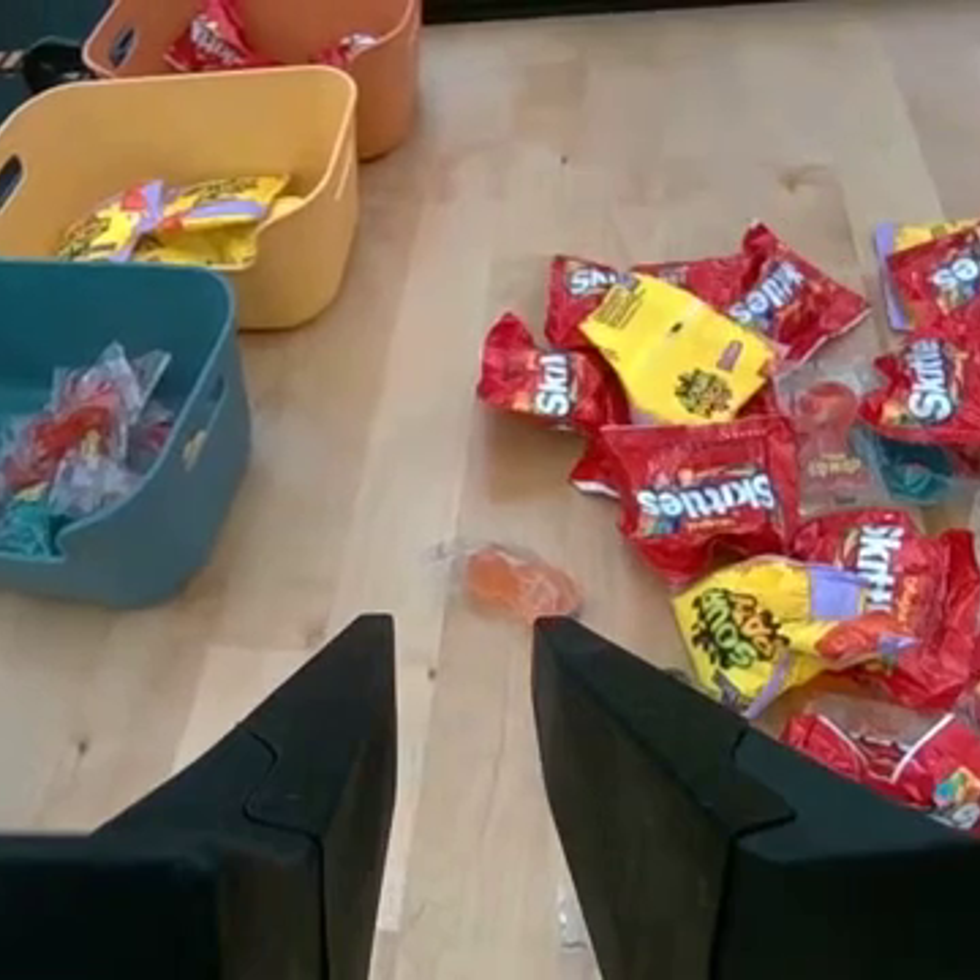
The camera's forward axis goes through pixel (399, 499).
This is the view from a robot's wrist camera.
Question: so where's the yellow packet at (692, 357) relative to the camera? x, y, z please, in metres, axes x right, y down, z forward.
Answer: (0.128, -0.061, 0.384)

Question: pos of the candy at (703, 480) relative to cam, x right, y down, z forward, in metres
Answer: (0.121, -0.007, 0.352)

